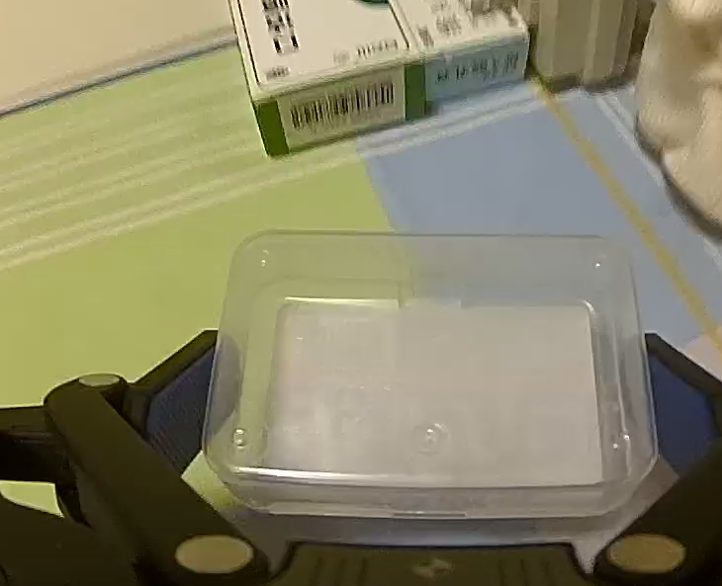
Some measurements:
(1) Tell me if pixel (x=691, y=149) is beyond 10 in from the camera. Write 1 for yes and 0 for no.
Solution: 0
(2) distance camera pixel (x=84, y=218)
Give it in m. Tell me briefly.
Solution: The estimated depth of pixel (x=84, y=218) from the camera is 0.237 m.
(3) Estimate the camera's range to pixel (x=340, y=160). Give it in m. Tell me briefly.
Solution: The camera is separated from pixel (x=340, y=160) by 0.240 m.
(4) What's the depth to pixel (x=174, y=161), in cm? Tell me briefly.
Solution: Pixel (x=174, y=161) lies at roughly 24.6 cm from the camera.
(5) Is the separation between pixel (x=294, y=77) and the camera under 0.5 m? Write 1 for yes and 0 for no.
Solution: 1
